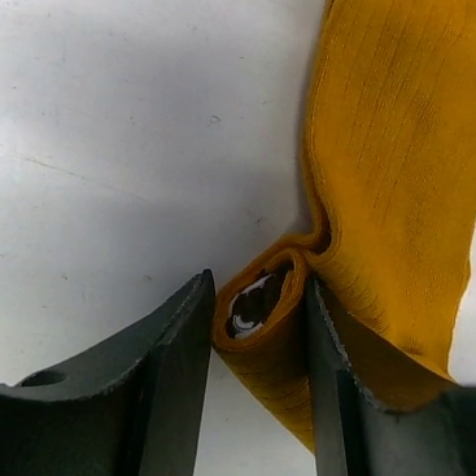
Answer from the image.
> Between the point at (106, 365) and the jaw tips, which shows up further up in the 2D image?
the jaw tips
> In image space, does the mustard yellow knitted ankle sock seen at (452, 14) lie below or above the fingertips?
above
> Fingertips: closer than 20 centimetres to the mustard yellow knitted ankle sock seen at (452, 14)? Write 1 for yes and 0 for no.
1
